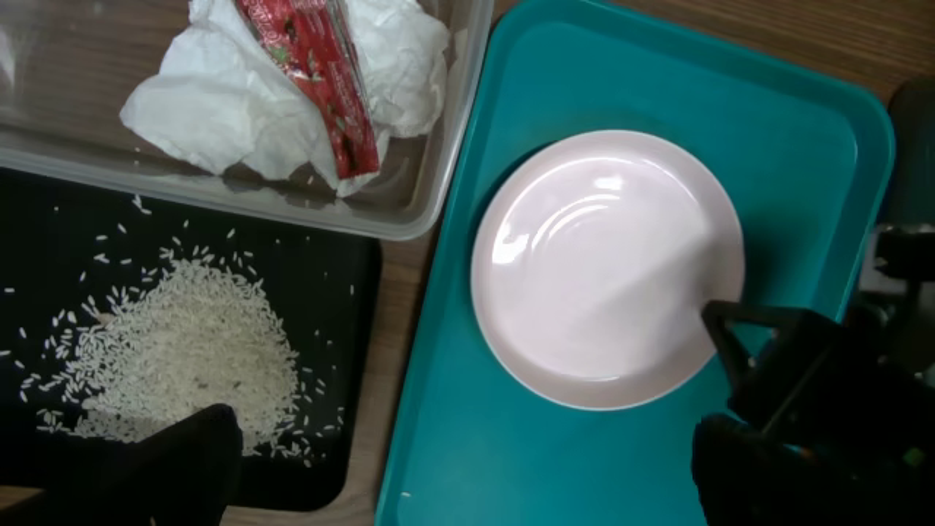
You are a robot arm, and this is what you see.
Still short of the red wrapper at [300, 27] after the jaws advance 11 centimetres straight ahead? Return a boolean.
true
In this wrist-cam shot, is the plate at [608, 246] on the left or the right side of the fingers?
right
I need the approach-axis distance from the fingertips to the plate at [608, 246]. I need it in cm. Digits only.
23.2
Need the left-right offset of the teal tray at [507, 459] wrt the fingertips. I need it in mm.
28 to the right
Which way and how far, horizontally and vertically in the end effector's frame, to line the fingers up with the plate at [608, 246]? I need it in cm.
9.7 to the right; 6.1 down
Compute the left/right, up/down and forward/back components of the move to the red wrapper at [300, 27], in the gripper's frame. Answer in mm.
91 to the left; 76 up; 213 forward
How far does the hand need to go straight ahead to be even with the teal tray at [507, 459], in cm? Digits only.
17.6
